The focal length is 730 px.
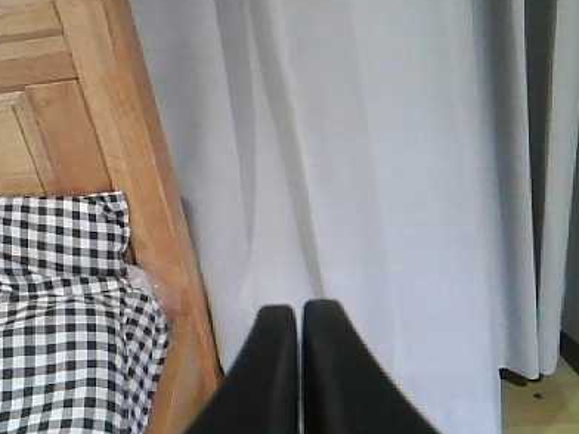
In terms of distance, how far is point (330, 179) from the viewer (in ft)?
3.052

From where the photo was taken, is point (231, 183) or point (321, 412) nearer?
point (321, 412)

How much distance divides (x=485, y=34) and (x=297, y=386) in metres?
0.939

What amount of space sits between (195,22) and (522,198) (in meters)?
0.546

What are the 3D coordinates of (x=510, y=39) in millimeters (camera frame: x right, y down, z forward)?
(293, -236, 960)

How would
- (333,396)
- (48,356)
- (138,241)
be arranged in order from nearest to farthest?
(333,396)
(48,356)
(138,241)

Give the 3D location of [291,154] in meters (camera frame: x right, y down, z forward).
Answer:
(0.003, -0.079, 0.918)

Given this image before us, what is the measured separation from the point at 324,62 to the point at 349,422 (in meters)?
0.821

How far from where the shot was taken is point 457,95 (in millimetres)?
908

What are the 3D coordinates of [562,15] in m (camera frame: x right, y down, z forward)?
(0.356, -0.263, 0.945)

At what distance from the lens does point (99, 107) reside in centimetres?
82.7

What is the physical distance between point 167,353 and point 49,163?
27.1cm

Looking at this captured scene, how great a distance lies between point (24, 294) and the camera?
826 mm

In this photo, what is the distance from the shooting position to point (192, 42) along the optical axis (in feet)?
3.043

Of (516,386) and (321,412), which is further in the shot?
(516,386)

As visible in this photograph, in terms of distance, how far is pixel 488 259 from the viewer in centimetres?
100.8

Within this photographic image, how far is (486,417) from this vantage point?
1121 mm

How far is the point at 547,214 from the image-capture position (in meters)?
1.109

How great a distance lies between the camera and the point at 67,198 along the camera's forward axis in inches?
34.98

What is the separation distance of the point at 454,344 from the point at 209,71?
0.518 m

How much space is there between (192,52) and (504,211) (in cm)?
52.8

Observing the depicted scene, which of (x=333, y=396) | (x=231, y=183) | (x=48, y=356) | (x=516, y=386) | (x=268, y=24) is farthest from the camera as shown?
(x=516, y=386)

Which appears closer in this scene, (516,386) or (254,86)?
(254,86)
